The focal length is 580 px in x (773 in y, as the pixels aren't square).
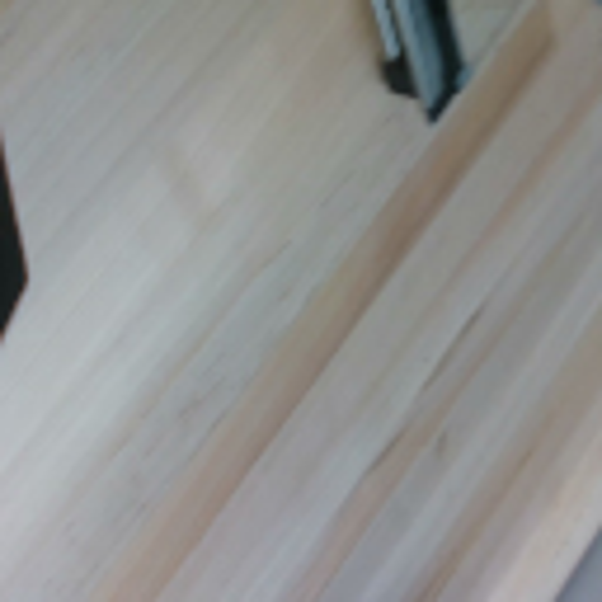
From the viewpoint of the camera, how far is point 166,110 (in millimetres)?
268

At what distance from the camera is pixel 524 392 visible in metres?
0.446

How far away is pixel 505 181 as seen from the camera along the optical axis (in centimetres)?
38.0

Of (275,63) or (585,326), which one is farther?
(585,326)

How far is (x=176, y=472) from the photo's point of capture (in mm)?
319

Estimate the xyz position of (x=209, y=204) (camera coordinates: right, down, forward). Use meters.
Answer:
(-0.046, -0.035, 0.290)

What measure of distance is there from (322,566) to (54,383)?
0.202 metres

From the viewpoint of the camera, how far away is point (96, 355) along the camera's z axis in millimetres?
281

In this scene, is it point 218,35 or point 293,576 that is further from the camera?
point 293,576

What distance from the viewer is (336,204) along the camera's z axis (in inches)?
12.71

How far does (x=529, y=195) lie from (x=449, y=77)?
137 mm

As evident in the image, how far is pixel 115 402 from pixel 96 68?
12.0 cm

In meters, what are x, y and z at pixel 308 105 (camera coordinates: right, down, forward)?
(0.003, -0.075, 0.300)

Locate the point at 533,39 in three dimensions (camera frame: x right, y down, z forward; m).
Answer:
(0.142, -0.119, 0.359)

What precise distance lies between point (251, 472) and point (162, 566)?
0.062 m

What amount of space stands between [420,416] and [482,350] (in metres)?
0.057

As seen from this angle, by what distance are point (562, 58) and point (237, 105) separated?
0.223m

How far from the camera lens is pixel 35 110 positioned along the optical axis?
24.4cm

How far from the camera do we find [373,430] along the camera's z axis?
38.1 centimetres

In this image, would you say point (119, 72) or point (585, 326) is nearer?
point (119, 72)

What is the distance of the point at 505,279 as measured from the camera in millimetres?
404
